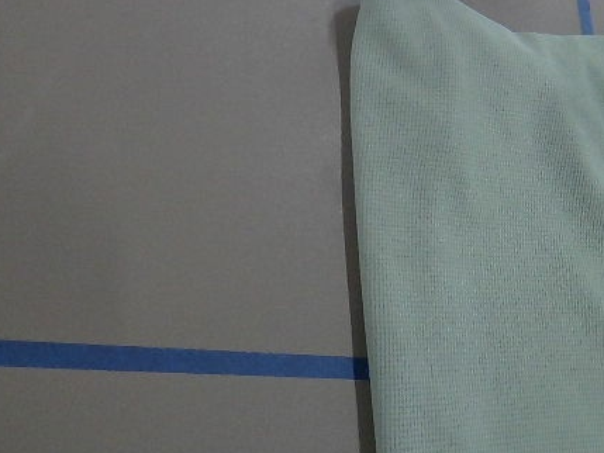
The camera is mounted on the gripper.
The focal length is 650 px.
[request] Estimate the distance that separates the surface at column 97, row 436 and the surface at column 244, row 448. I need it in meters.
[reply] 0.059 m
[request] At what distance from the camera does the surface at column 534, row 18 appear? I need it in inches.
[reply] 16.0 in
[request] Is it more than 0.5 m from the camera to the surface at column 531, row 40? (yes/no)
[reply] no
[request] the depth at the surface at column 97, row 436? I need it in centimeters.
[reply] 26.0 cm
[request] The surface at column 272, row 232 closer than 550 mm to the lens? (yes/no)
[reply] yes
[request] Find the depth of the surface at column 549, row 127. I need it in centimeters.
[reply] 38.2 cm
